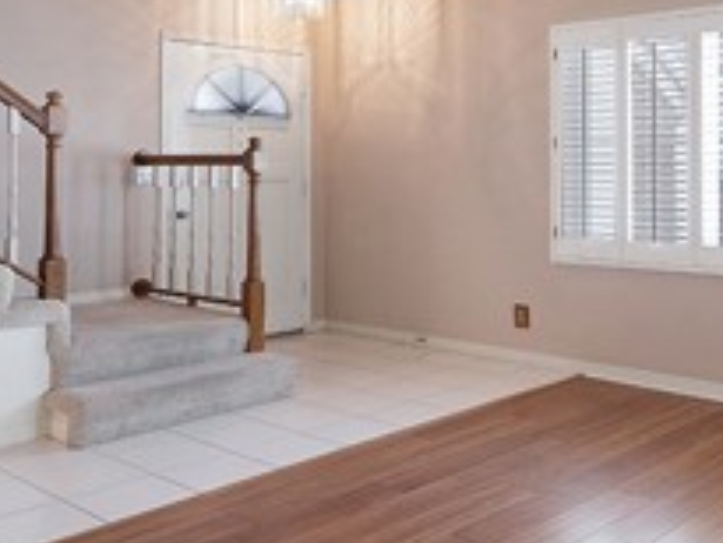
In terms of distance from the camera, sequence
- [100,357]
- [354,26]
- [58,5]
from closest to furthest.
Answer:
[100,357] < [58,5] < [354,26]

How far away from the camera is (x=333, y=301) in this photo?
6.96 metres

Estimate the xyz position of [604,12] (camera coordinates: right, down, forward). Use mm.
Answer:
(1443, -1532, 5106)

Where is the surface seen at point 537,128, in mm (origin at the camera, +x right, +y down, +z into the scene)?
(1113, -898, 5532)

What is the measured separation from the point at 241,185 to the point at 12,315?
7.62 ft

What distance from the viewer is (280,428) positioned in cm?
451

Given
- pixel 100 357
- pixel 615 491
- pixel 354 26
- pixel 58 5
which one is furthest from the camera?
pixel 354 26

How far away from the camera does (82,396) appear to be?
4.32 metres

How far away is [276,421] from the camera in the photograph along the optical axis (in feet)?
15.2

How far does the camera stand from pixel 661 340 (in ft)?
16.6

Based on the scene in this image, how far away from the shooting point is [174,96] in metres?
6.07

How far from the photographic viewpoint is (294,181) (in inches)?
265

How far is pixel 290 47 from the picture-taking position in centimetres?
663

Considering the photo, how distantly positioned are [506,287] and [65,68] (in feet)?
9.81

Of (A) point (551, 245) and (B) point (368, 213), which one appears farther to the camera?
(B) point (368, 213)

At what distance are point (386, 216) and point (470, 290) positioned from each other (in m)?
0.86

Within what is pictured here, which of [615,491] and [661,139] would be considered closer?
[615,491]

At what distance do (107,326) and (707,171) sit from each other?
3.23 metres

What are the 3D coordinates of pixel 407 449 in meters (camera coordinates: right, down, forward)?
(0.23, 0.76, 4.14)

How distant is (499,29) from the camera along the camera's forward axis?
5.65 metres

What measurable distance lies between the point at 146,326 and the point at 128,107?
66.5 inches

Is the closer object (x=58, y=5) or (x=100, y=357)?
(x=100, y=357)

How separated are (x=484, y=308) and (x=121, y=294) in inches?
89.2
